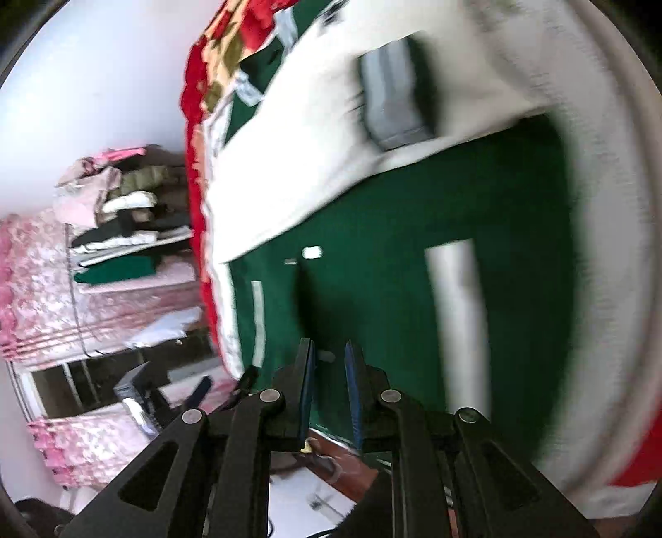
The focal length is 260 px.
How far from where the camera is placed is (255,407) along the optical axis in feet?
0.229

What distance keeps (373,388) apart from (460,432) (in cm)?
3.7

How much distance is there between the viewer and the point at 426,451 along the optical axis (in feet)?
0.167

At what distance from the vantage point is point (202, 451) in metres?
0.055

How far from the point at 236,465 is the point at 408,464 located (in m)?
0.042

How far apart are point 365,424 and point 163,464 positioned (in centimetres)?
6.5

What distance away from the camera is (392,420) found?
0.070m

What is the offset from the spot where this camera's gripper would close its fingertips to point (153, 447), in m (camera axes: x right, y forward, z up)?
(-0.055, -0.081, -0.013)

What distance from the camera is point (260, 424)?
63 millimetres

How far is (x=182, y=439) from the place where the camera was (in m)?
0.053

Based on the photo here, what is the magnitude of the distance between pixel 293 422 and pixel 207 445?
0.097ft

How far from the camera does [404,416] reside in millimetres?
67

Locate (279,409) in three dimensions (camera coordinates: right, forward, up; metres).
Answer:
(-0.018, 0.074, -0.043)

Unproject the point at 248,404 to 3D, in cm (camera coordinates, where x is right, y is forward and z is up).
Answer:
(-2.8, 7.1, -4.0)

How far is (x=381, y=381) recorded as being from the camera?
90 millimetres

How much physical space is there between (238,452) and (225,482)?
1.0 cm

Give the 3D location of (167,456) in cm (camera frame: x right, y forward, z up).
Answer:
(-5.0, 4.9, -5.3)

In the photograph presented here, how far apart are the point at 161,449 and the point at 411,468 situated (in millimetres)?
70

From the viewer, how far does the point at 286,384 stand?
89 mm
